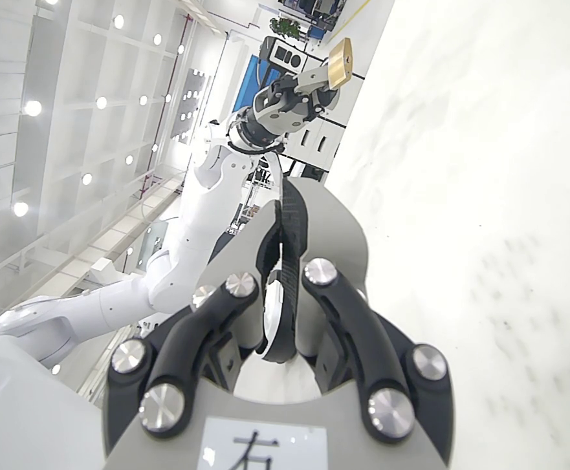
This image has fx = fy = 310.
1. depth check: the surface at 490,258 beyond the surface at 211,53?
Nope
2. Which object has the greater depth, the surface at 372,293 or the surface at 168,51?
The surface at 168,51, it's more distant.
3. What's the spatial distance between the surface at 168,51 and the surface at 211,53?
Approximately 88 centimeters.
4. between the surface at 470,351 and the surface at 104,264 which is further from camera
Farther: the surface at 104,264
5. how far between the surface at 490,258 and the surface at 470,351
6 centimeters or so.
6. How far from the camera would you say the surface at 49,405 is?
Depth: 42 centimeters.
